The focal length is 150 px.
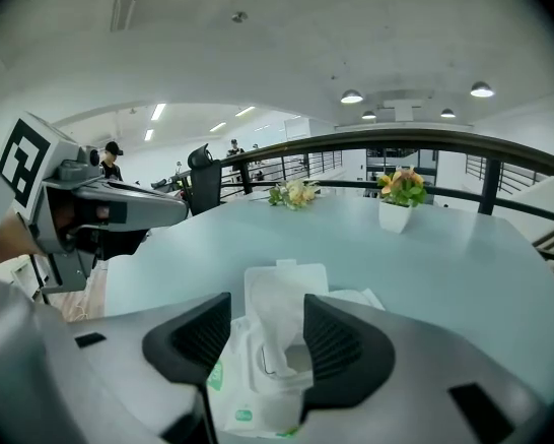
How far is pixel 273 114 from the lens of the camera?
447.1cm

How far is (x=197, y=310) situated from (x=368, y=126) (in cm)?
684.8

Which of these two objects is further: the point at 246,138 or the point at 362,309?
the point at 246,138

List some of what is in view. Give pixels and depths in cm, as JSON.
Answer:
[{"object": "white wipe", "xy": [271, 335], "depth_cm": 11.5}, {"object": "lid", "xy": [289, 274], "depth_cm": 15.0}]

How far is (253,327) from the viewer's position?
0.12 m

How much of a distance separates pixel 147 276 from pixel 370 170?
729.3 cm

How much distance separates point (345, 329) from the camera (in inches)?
2.22

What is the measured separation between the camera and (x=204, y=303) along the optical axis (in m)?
0.07

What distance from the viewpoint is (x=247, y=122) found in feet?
15.44

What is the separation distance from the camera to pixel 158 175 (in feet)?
14.39

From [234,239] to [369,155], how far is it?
6940mm

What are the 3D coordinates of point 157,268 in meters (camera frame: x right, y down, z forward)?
(-0.277, 0.110, 0.292)

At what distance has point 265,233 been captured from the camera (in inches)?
15.54

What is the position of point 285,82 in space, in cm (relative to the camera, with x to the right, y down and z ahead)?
(23.5, -325.7, 285.8)

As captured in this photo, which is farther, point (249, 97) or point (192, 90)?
point (249, 97)

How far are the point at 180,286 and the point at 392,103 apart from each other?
21.013 ft

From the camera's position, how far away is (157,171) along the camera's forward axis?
4351mm

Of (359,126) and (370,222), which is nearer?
(370,222)
